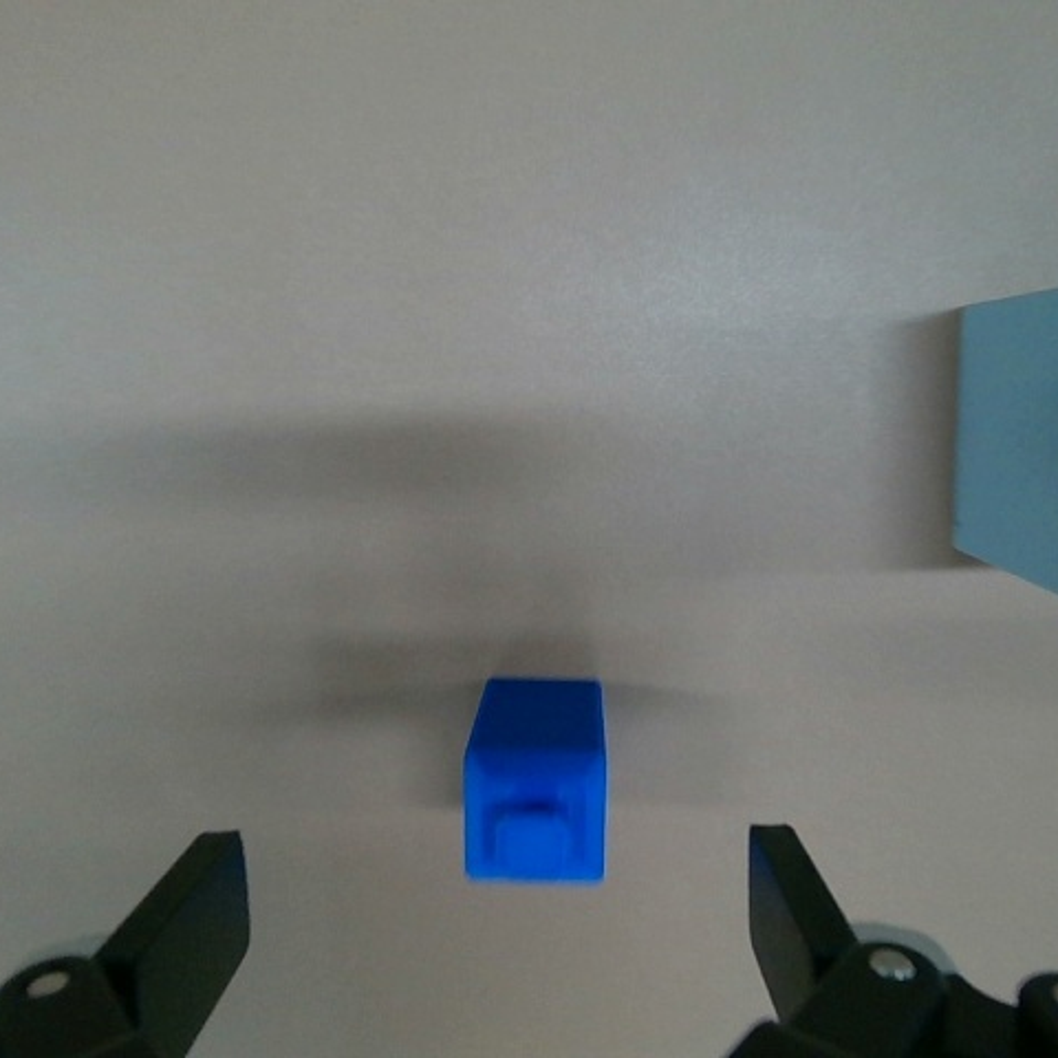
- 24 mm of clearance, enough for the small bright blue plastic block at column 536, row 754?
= No.
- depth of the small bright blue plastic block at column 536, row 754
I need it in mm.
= 270
